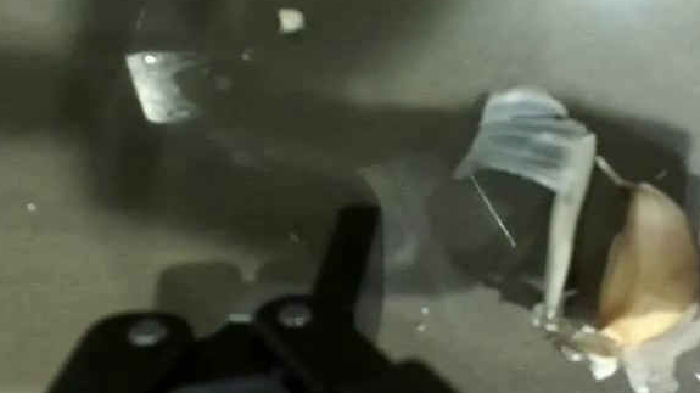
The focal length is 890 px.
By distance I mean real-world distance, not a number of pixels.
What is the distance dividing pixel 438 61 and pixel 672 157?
51mm

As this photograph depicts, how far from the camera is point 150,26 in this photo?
0.147 metres

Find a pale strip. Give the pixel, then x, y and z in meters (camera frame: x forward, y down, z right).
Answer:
[567,228], at (0.165, 0.006, 0.041)

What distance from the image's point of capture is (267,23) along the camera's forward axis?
0.149 metres

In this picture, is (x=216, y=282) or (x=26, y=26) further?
(x=216, y=282)

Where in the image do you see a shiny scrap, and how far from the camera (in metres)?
(162, 85), 0.151 metres

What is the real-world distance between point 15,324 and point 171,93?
5.3 centimetres

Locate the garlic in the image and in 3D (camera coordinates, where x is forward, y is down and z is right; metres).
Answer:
(653, 270), at (0.162, 0.014, 0.056)

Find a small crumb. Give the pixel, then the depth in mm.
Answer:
(290,21), 149 mm

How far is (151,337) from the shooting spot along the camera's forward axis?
4.48 inches

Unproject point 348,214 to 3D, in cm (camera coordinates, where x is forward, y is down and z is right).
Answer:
(15.5, 0.3, 0.0)

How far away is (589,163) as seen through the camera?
0.162 m

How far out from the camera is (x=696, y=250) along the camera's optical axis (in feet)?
0.539

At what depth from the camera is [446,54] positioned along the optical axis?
0.155 metres

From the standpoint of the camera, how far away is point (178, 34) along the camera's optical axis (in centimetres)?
14.8

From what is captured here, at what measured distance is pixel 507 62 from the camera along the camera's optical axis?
157 millimetres

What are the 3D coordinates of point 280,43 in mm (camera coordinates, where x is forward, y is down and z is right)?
(150, -26, -12)

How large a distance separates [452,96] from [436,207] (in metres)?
0.022

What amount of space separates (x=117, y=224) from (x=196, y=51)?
0.035 m
